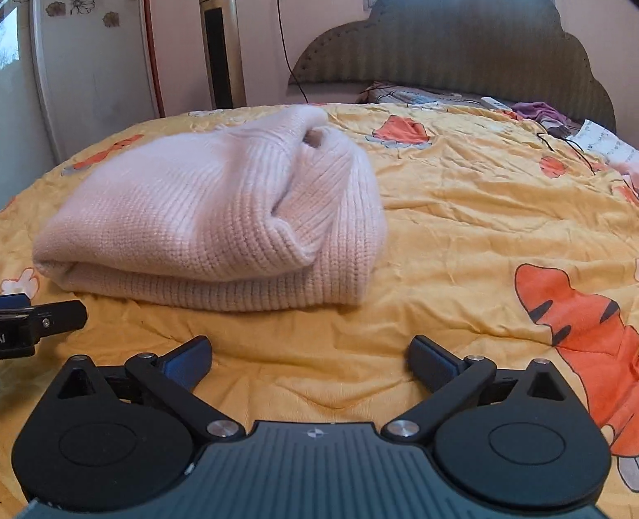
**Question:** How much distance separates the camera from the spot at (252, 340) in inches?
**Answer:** 5.8 in

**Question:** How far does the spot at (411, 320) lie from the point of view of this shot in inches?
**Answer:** 6.0 in

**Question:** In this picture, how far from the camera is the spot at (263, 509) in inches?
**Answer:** 1.4 in

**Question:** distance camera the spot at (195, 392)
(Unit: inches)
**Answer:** 4.9 in

